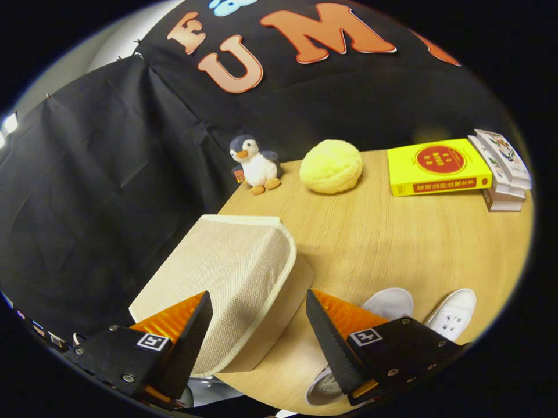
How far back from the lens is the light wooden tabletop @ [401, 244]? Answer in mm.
It's roughly 314 mm from the lens.
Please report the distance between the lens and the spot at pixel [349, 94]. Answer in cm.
I'd estimate 51.8 cm.
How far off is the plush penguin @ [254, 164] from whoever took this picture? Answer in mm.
Close to 620 mm.
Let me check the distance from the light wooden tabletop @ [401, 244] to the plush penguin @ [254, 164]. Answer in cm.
My estimate is 50.9 cm.
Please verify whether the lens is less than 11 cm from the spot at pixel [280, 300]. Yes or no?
no
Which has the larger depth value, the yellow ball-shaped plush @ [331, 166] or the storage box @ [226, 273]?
It would be the yellow ball-shaped plush.
